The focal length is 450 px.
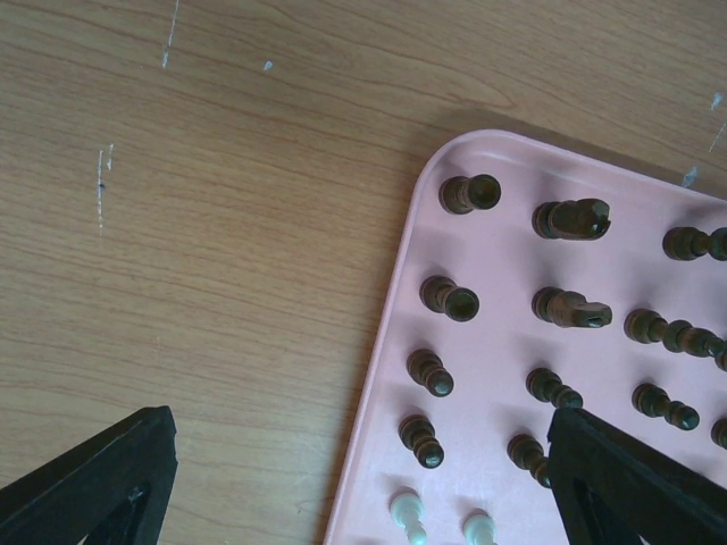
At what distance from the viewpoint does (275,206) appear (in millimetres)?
189

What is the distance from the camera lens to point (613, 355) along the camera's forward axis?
0.219m

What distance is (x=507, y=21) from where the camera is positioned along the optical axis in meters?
0.194

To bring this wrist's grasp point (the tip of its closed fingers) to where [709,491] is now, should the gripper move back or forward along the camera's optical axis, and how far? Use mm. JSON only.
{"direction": "back", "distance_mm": 37}

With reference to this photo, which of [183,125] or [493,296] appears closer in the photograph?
[183,125]

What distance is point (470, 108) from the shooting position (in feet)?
0.645

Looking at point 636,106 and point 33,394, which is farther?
point 636,106

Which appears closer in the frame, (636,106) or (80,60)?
(80,60)

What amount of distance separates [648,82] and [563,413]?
0.633 feet

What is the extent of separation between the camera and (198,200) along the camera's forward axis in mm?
184

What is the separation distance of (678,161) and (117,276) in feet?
0.866

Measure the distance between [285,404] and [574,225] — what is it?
144 millimetres

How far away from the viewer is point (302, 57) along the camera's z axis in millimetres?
184

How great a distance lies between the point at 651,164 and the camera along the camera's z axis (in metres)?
0.213

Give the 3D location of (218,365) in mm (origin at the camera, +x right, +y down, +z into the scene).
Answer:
(-61, 39, 193)

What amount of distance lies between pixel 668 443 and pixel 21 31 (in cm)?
34.7

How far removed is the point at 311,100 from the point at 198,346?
0.116 metres

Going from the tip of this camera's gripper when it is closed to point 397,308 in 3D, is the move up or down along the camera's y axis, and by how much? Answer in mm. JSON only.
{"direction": "up", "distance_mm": 19}

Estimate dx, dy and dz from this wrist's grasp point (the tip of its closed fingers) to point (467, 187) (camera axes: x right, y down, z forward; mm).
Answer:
(40, -67, 72)

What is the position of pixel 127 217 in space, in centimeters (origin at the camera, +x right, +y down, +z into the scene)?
(-9.5, -2.3, 18.1)

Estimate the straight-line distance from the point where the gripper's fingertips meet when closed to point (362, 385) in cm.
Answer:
11.0

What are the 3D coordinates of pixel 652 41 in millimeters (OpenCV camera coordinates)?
(137, -109, 205)

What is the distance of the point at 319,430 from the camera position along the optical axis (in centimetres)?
20.4

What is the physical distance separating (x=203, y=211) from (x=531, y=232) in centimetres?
14.6

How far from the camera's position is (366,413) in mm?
200
